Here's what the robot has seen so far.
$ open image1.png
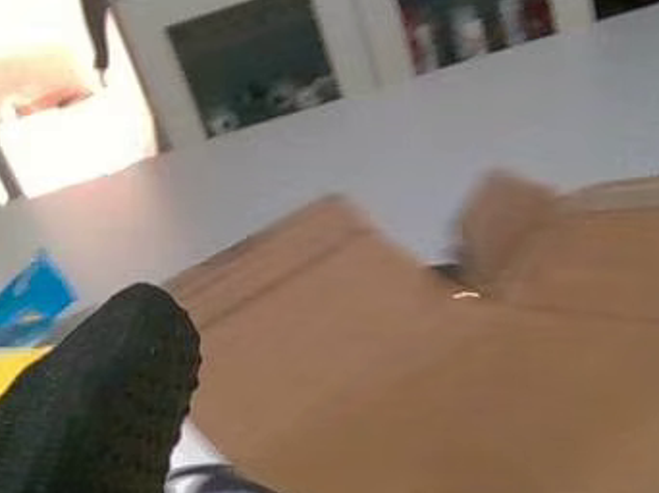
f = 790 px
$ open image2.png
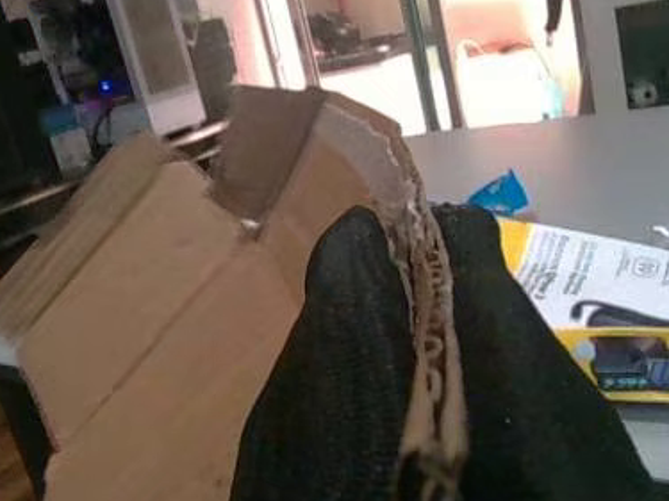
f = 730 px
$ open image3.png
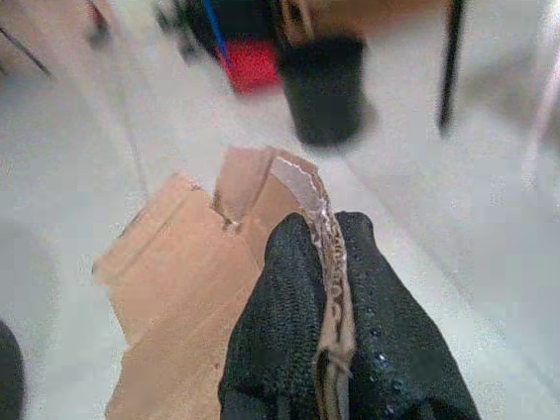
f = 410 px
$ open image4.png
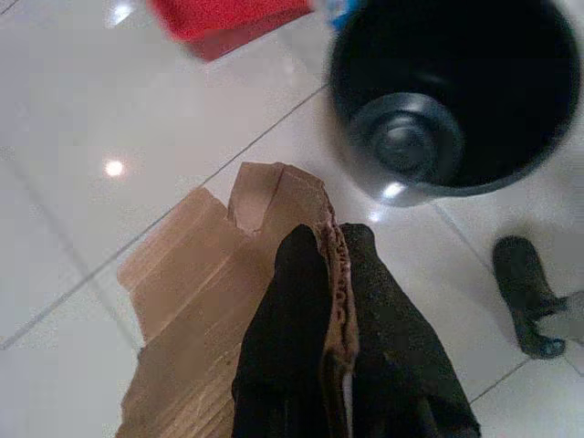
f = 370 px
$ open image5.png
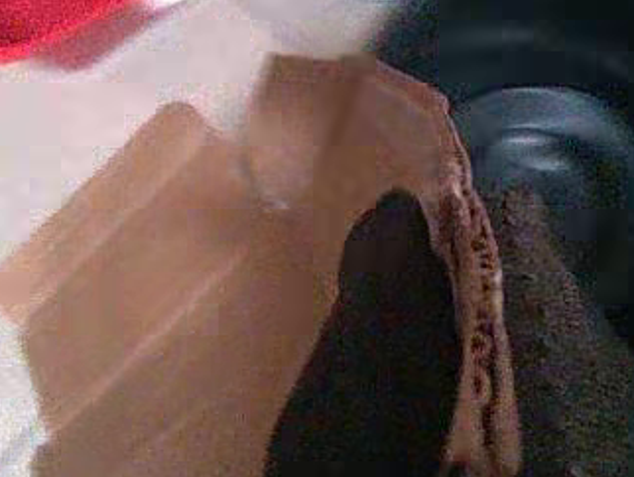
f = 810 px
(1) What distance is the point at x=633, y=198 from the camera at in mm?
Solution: I'd say 577 mm.
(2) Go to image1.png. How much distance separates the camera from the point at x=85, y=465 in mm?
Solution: Looks like 70 mm.
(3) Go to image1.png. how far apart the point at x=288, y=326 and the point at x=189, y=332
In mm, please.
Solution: approx 158 mm
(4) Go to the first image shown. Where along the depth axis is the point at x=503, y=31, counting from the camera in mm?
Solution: 1209 mm or so.
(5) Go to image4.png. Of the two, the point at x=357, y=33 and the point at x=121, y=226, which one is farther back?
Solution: It would be the point at x=121, y=226.
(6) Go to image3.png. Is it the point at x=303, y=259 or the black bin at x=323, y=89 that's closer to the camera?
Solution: The point at x=303, y=259, it seems.
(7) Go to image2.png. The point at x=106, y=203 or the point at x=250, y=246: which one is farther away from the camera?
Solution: The point at x=106, y=203 lies farther out.
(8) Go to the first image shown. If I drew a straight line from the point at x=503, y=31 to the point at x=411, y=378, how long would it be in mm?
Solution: approx 1073 mm
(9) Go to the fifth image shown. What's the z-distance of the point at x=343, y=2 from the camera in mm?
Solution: That's 641 mm.
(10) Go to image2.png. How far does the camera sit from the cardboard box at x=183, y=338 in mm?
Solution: Looks like 210 mm.
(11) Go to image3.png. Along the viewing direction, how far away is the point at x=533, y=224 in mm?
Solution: Somewhere near 868 mm.
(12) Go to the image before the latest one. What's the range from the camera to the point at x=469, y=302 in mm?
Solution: The camera is 611 mm from the point at x=469, y=302.
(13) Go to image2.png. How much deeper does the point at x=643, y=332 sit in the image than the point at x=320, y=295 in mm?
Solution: The point at x=643, y=332 is 239 mm farther back.
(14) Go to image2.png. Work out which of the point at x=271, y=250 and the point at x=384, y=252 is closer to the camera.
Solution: I'd say the point at x=384, y=252.
